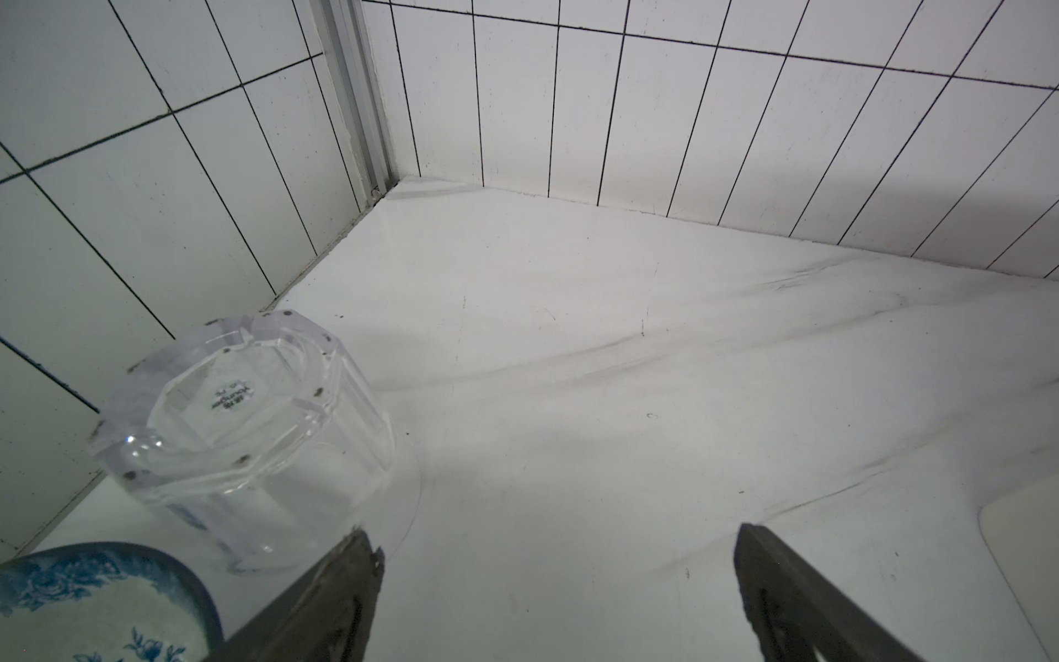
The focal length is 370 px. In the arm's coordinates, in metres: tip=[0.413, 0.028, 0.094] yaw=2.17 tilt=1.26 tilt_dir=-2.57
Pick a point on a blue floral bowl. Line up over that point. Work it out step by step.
Blue floral bowl: at (149, 619)
Spot straight below the gripper: (530, 613)
Gap right in the picture ~ -0.129 m
Gap up in the picture ~ -0.008 m
Picture right, in the arm's axes = (cos(yaw), sin(yaw)) = (cos(2.17), sin(2.17)) = (-0.564, 0.826)
Picture up, in the arm's axes = (-sin(yaw), cos(yaw)) = (-0.826, -0.564)
Move = gap right * picture right + gap up * picture up = -0.129 * (-0.564, 0.826) + (-0.008) * (-0.826, -0.564) = (0.079, -0.102) m
Target = tip + move = (0.413, 0.028) + (0.079, -0.102) = (0.492, -0.074) m
Distance to move = sqrt(0.079**2 + (-0.102)**2) = 0.129 m
Lined up before moving (within 0.02 m)? 0.129 >= 0.02, so no
